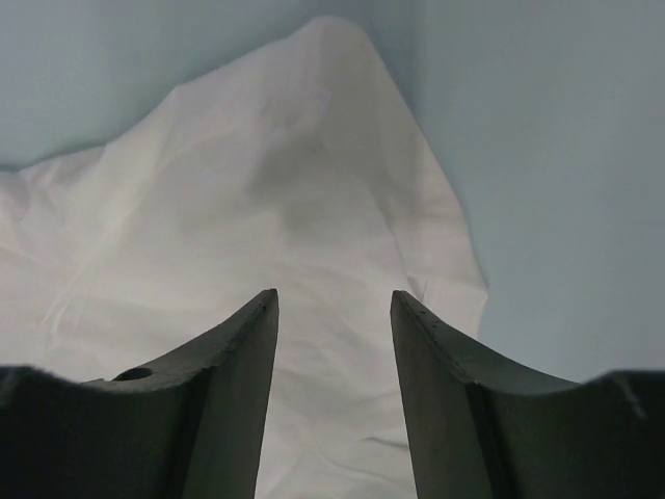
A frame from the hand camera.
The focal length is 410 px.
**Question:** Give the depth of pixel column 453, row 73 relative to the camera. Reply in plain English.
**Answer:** Somewhere near 15.4cm.

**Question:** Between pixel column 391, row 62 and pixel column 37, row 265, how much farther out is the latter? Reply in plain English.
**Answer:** I'd say 7.5cm.

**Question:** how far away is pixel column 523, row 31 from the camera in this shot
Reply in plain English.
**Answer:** Approximately 14.4cm.

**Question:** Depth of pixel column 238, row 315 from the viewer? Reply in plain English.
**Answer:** 11.7cm from the camera.

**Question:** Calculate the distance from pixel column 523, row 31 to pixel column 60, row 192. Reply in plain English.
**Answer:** Somewhere around 22.3cm.

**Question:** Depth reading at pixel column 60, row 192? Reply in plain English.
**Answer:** Roughly 20.6cm.

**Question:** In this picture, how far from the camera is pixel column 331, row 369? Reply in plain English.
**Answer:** 23.3cm, roughly.

